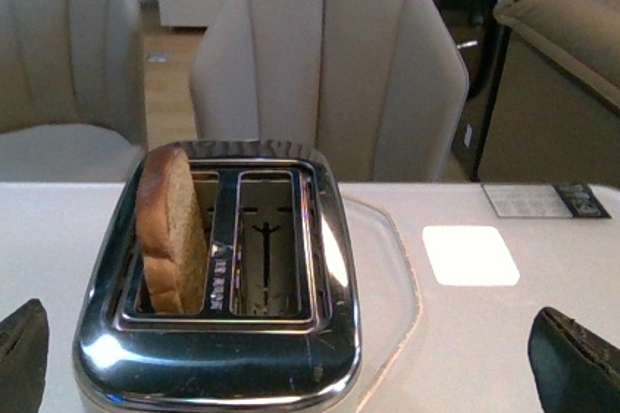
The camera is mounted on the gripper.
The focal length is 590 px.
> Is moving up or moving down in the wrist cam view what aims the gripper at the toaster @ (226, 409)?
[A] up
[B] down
B
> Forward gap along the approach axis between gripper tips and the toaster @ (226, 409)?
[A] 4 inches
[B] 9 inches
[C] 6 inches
A
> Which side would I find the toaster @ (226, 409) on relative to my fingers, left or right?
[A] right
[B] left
B
